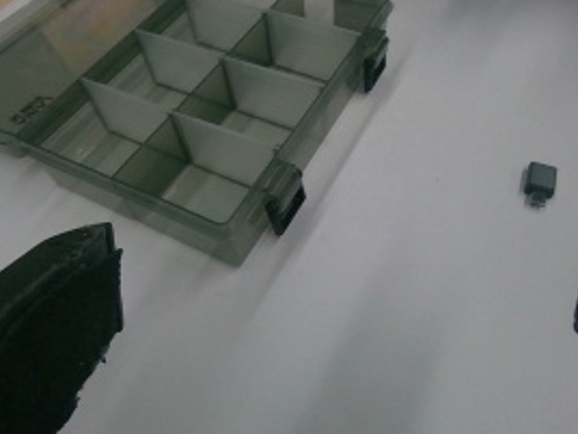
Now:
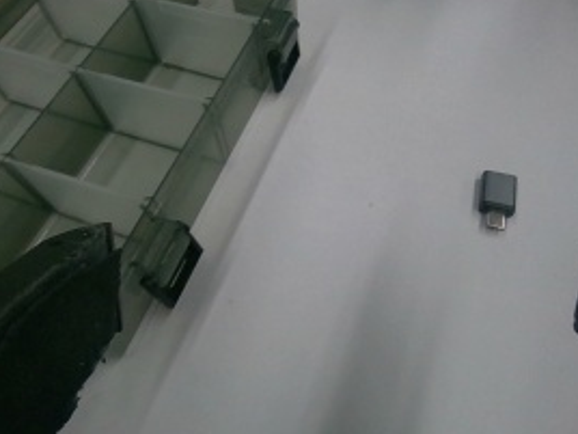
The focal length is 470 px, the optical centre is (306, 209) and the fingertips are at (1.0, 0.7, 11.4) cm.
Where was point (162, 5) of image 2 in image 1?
[288, 18]
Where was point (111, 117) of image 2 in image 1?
[237, 98]
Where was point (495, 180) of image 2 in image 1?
[539, 170]
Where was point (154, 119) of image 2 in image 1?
[274, 100]
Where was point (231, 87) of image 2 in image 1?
[339, 80]
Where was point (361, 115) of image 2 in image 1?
[432, 115]
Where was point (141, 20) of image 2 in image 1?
[267, 29]
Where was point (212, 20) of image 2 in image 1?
[325, 32]
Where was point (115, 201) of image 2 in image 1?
[252, 146]
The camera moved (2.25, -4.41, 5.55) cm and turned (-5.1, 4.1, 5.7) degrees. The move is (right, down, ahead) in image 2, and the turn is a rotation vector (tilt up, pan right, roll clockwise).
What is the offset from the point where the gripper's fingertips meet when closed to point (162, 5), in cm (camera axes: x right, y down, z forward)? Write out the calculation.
In image 1: (288, 18)
Lens distortion: small
Corrected for the turn = (288, 18) rotated by (5.1, -4.1, -5.7) degrees = (231, -30)
Disparity in x = 231 - 162 = 69 px
Pixels from centre = 231 - 306 = -75 px
Depth = (focal length * move right - pixels from centre * move ahead) / disparity = (470 * 2.25 - (-75) * 5.55) / 69 = (1057.5 - (-416.25)) / 69 = 1473.75 / 69 = 21.4 cm
Right of the camera = (x - centre x) * depth / focal length = (162 - 306) * 21.4 / 470 = -6.6 cm
Down from the camera = (y - centre y) * depth / focal length = (5 - 209) * 21.4 / 470 = -9.3 cm
Offset = (right, down, depth) - fingertips = (-6.6, -9.3, 21.4) - (1.0, 0.7, 11.4) = (-7.6, -10.0, 10.0) cm
Between the fingers? no
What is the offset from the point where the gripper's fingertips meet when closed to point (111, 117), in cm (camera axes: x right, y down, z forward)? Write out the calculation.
In image 1: (237, 98)
Lens distortion: small
Corrected for the turn = (237, 98) rotated by (5.1, -4.1, -5.7) degrees = (187, 60)
Disparity in x = 187 - 111 = 76 px
Pixels from centre = 187 - 306 = -119 px
Depth = (focal length * move right - pixels from centre * move ahead) / disparity = (470 * 2.25 - (-119) * 5.55) / 76 = (1057.5 - (-660.45)) / 76 = 1717.95 / 76 = 22.6 cm
Right of the camera = (x - centre x) * depth / focal length = (111 - 306) * 22.6 / 470 = -9.4 cm
Down from the camera = (y - centre y) * depth / focal length = (117 - 209) * 22.6 / 470 = -4.4 cm
Offset = (right, down, depth) - fingertips = (-9.4, -4.4, 22.6) - (1.0, 0.7, 11.4) = (-10.4, -5.1, 11.2) cm
Between the fingers? no
